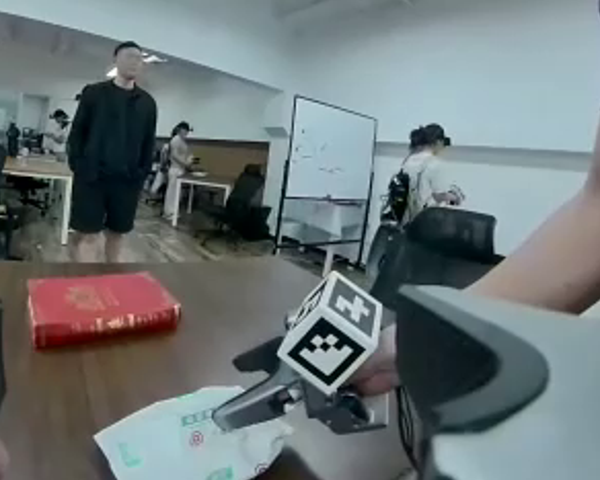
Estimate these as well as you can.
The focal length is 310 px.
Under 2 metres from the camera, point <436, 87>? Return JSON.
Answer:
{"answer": false}
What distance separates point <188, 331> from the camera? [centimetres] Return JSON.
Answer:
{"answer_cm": 61.3}
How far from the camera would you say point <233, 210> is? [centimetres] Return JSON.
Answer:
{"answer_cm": 409.2}
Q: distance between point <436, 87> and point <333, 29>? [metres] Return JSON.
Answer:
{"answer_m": 1.677}
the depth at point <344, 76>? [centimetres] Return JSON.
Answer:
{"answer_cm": 376.2}
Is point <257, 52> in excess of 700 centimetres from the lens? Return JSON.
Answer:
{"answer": false}
